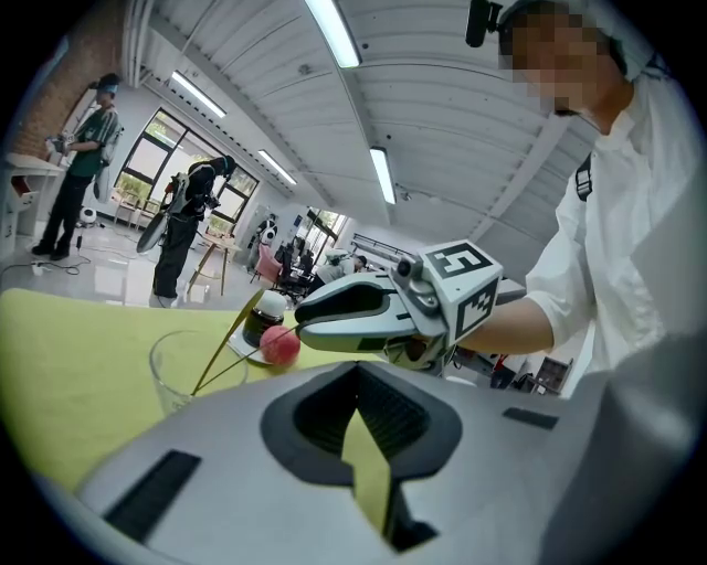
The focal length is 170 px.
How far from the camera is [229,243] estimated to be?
1906 millimetres

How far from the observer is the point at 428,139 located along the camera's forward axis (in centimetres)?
149.2

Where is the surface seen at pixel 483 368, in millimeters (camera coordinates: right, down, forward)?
(3298, 2238, 3346)

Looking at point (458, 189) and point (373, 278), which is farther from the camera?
point (458, 189)

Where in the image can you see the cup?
(181, 365)

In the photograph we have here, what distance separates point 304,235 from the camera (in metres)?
4.557

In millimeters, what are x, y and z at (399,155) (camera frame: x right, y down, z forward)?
(624, -1719, 1935)

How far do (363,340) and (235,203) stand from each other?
18.065 ft

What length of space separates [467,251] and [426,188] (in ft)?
9.226

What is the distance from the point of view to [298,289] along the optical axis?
3.547m

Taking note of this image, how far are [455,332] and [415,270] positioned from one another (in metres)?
0.070

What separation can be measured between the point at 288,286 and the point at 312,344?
3.418 metres

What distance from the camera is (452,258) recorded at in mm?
149

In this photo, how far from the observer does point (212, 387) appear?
158 mm

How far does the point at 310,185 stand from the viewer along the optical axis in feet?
11.898

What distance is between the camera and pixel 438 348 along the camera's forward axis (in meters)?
0.144

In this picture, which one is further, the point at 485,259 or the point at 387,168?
the point at 387,168

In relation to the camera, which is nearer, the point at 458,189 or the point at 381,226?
the point at 458,189
